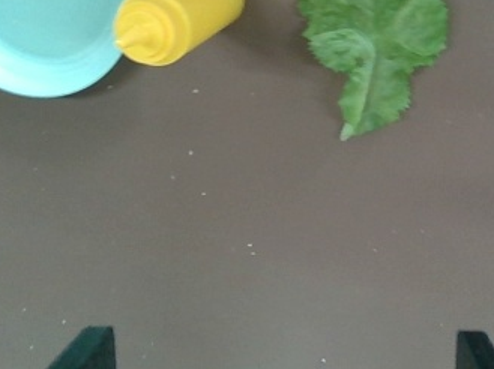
In this picture, the leaf is left of the gripper or right? Reply in plain English. -> To bring the tool in line with the leaf, nudge it right.
What two moves in the plane at right angles to the fingers would put the TCP in line with the yellow squeeze bottle? (Unit: cm) Roughly is fine. Reply in plain English. -> The gripper is lined up with the yellow squeeze bottle once it moves 8 centimeters left and 11 centimeters up.
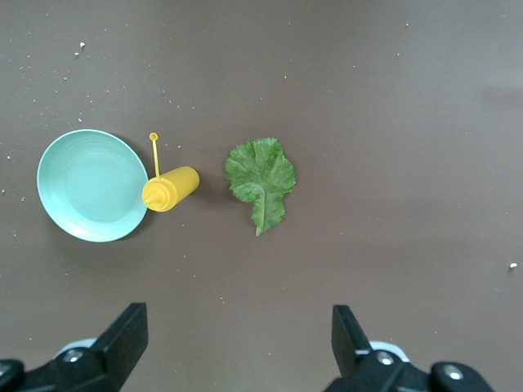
In this picture, the yellow squeeze bottle is left of the gripper or right? Reply in plain English. -> To bring the tool in line with the yellow squeeze bottle, nudge it left.
What two moves in the plane at right angles to the fingers would put the TCP in line with the leaf? (Unit: cm) Roughly is fine. Reply in plain English. -> The gripper is lined up with the leaf once it moves 1 centimeter right and 6 centimeters up.
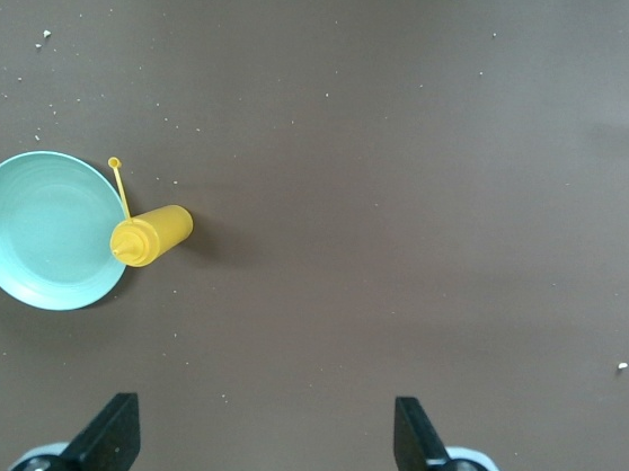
In this picture, the yellow squeeze bottle is left of the gripper or right? Reply in plain English. -> To bring the tool in line with the yellow squeeze bottle, nudge it left.
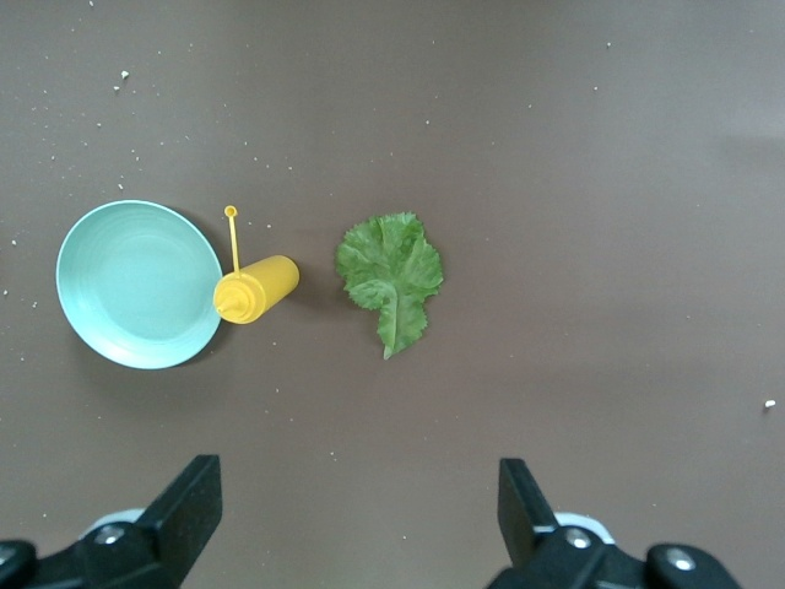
In this picture, the yellow squeeze bottle is left of the gripper or right? Reply in plain English. -> To bring the tool in line with the yellow squeeze bottle, nudge it left.
